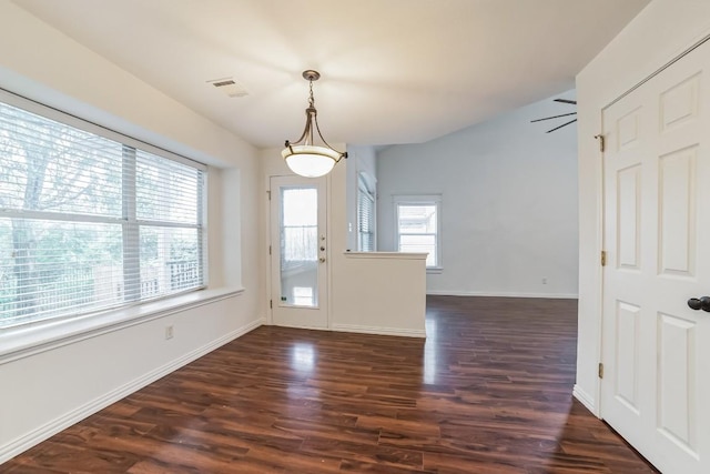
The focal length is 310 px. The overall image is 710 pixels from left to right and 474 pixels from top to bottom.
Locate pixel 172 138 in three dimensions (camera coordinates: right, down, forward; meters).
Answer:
(-1.58, -0.86, 2.65)

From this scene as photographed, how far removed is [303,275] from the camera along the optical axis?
408 cm

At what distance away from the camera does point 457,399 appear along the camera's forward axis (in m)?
2.21

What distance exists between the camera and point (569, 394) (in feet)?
7.43

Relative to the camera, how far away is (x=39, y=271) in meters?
2.01

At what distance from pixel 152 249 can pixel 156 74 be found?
1518 millimetres

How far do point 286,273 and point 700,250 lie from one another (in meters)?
3.74

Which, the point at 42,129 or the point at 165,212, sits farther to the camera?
the point at 165,212

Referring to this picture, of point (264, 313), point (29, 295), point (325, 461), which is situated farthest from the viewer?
point (264, 313)

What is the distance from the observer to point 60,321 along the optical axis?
2.12 meters

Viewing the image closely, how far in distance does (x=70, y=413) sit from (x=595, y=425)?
3294mm

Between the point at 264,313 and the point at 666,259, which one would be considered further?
the point at 264,313

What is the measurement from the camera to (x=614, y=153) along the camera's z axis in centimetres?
184

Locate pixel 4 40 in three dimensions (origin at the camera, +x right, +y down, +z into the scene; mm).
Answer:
(-1794, -1007, 1565)

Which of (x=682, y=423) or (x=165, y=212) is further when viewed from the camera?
(x=165, y=212)

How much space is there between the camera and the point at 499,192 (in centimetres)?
624

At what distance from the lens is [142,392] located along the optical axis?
2.35m

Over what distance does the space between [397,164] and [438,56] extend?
15.4 feet

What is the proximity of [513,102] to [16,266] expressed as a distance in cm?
387

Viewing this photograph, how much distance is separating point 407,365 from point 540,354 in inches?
55.7

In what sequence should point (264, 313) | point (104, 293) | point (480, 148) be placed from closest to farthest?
point (104, 293), point (264, 313), point (480, 148)

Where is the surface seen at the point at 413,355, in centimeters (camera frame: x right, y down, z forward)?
(58, 119, 307)

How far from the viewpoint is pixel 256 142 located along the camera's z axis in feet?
12.6
